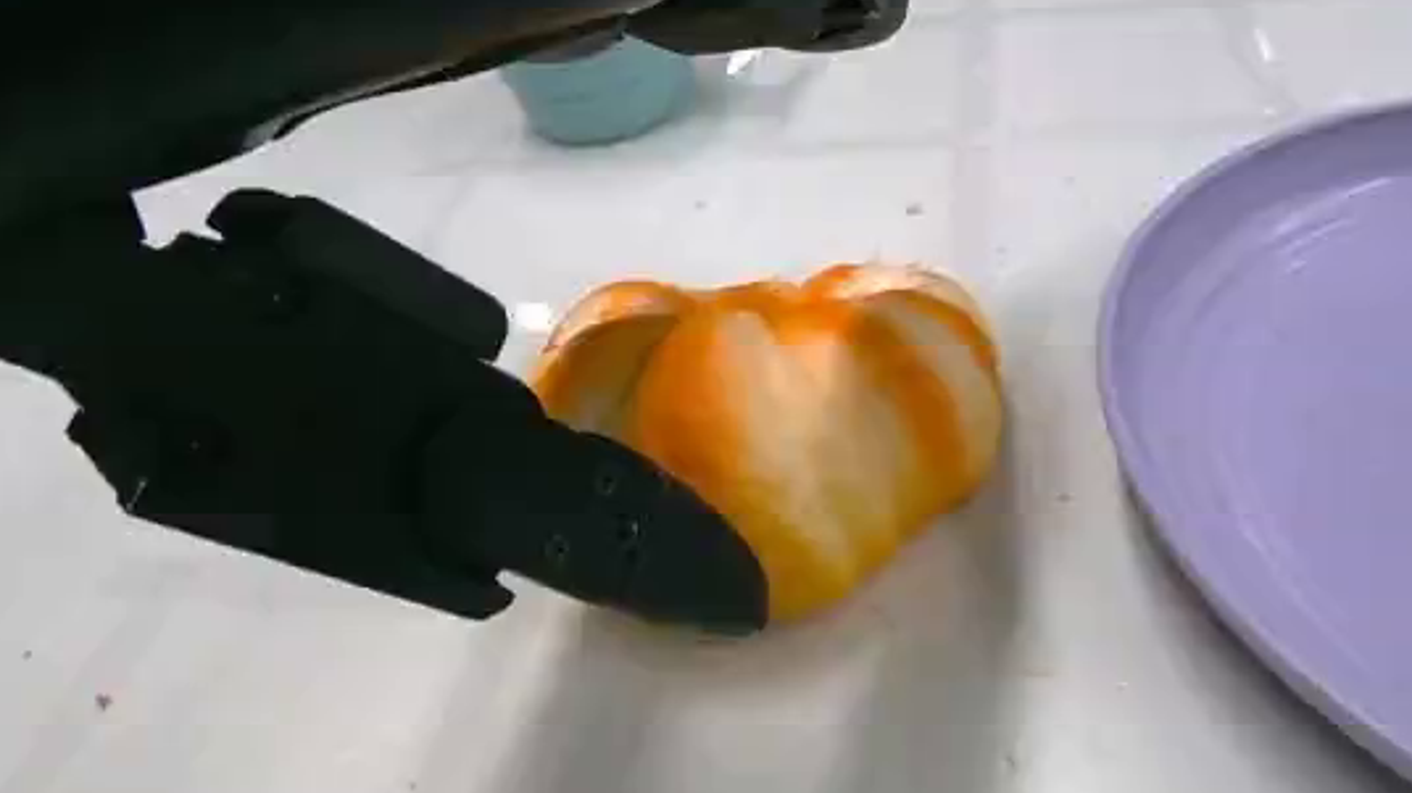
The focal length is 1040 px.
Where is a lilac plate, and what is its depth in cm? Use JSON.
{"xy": [1355, 420], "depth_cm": 20.6}
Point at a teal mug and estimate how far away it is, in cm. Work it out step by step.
Position in the image: (604, 90)
Edge pixels: (523, 109), (699, 77)
Span in the image = √((699 − 523)² + (109 − 77)²) = 179 px
True span ≈ 6.9 cm
Distance = focal length × true span ÷ span in the image = 1040 × 6.9 ÷ 179 = 40.1 cm
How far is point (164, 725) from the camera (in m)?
0.213
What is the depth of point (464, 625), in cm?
21.9
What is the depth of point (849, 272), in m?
0.230
